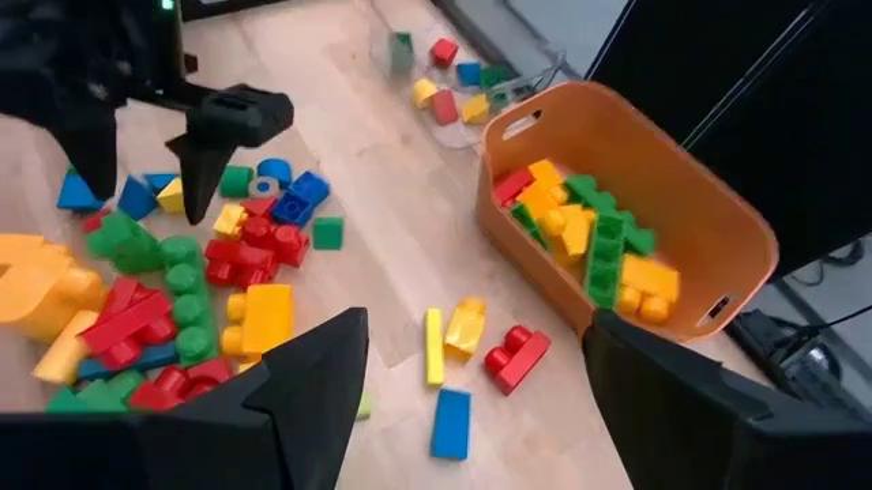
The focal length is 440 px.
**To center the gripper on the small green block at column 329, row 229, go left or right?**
Hmm, left.

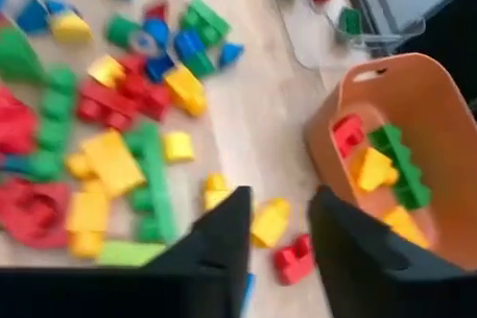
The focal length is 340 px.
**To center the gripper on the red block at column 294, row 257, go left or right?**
Hmm, right.

